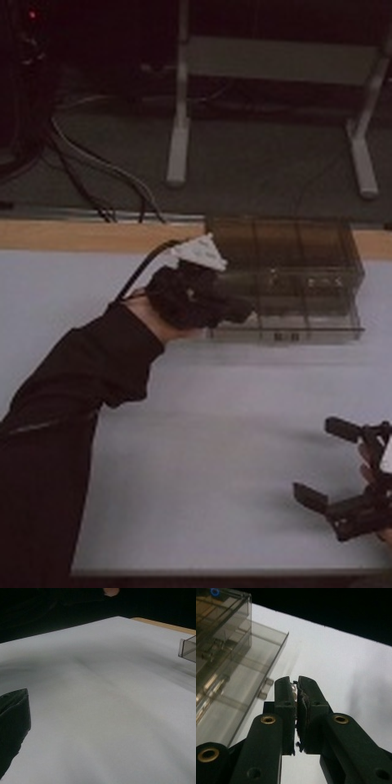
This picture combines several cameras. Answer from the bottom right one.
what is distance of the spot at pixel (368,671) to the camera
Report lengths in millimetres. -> roughly 369 millimetres
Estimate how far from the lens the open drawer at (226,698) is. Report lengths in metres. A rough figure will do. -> roughly 0.27 metres
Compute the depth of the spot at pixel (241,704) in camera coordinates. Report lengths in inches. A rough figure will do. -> roughly 10 inches
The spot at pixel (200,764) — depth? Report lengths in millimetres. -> roughly 51 millimetres
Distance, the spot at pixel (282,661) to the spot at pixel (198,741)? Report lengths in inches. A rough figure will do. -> roughly 8 inches
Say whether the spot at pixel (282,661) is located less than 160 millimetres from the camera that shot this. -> nope
